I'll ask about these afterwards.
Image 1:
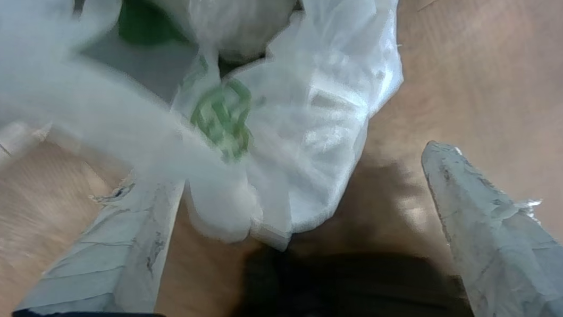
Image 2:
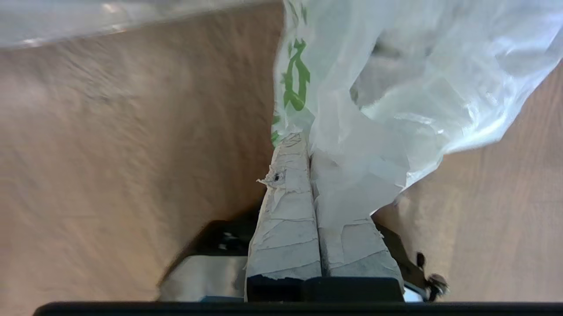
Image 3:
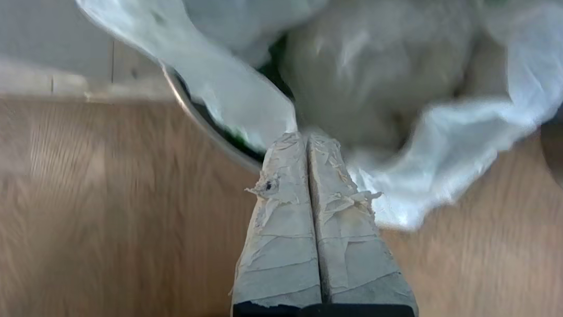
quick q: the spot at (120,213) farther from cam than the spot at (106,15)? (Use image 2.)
yes
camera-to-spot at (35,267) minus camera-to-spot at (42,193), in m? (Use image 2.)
~0.158 m
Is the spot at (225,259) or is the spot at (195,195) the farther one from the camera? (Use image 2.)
the spot at (195,195)
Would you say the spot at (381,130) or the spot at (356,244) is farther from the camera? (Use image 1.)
the spot at (356,244)
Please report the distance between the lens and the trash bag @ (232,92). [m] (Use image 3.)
~0.155 m
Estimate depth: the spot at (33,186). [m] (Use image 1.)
~0.557 m
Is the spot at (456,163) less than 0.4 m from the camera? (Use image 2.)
no
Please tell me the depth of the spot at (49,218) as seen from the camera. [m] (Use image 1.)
~0.580 m
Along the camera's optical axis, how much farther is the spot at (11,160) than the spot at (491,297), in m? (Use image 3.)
~0.081 m
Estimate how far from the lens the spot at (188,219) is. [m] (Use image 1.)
~0.585 m
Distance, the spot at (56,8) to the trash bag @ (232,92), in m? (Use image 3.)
~0.372 m
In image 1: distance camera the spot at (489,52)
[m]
~0.493 m
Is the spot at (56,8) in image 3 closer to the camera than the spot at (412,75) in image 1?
yes
